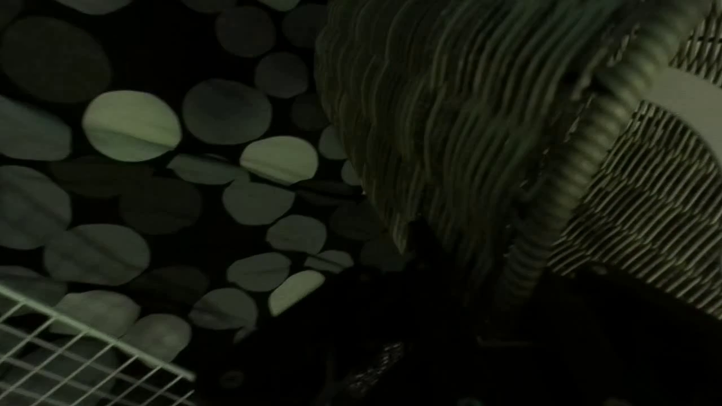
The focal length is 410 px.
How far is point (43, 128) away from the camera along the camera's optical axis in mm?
401

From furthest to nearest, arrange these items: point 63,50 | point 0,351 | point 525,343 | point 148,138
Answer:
point 0,351 → point 148,138 → point 63,50 → point 525,343

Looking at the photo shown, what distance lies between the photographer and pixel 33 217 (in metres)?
0.440

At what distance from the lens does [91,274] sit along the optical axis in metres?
0.500

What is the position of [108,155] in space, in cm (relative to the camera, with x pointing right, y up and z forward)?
(-26.6, 5.1, 43.1)

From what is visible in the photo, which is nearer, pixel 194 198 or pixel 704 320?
pixel 704 320

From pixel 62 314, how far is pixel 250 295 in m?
0.227

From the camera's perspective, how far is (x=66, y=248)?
471 mm

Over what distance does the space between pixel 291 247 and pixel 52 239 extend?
270 millimetres

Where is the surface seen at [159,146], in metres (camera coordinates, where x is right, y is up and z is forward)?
(-0.218, 0.062, 0.443)

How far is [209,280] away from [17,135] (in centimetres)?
26.5

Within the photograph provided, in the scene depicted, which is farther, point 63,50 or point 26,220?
point 26,220

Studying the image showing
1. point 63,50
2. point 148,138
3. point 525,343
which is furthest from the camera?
point 148,138

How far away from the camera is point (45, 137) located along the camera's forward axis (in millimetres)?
406

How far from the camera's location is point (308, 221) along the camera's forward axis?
55.7cm

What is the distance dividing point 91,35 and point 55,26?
2.7cm

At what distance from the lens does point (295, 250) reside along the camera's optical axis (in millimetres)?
575

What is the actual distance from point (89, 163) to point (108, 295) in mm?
186

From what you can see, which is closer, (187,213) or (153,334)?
(187,213)

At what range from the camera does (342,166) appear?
522mm

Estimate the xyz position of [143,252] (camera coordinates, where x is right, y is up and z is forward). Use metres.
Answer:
(-0.267, -0.058, 0.504)

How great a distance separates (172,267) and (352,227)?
23.9 cm

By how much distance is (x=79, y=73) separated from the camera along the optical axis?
0.388 m
